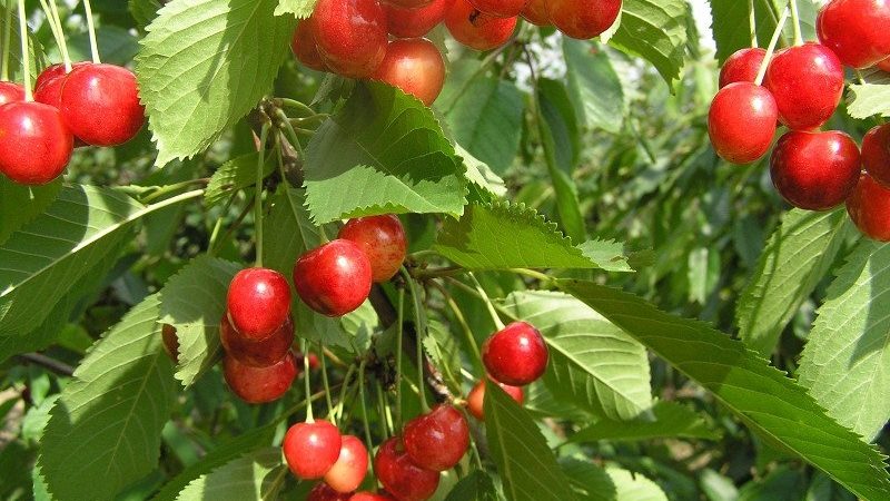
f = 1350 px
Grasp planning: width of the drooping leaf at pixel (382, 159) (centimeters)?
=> Roughly 4 centimetres.
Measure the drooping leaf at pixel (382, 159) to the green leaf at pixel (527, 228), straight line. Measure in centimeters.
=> Roughly 4 centimetres.
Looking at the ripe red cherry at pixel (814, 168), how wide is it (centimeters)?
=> Roughly 2 centimetres.
